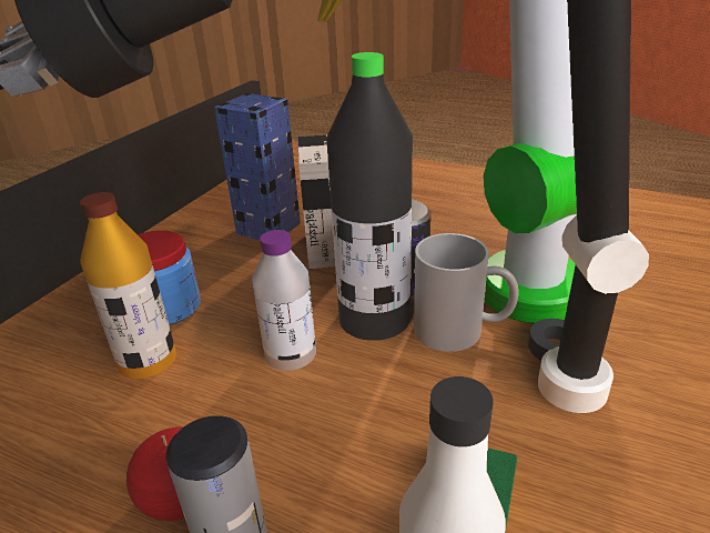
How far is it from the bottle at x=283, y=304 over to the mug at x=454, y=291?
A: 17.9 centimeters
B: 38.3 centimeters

A

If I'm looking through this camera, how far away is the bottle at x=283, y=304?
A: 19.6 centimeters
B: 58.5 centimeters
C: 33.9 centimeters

B

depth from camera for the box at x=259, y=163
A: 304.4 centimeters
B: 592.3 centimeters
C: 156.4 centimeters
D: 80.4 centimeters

D

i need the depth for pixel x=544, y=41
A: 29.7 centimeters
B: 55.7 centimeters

B

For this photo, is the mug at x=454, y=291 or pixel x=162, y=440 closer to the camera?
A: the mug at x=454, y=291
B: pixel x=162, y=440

B

